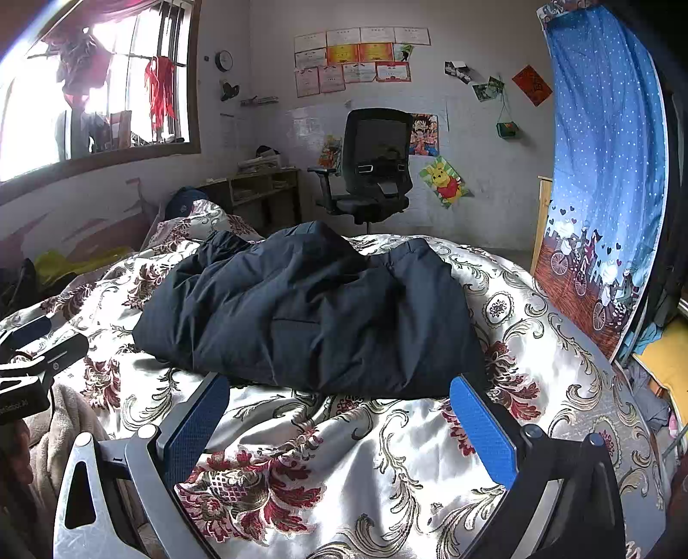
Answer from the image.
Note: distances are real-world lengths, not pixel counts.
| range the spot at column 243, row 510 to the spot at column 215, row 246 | 0.418 meters |
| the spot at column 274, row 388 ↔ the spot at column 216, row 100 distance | 1.909 meters |
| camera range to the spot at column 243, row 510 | 0.164 meters |
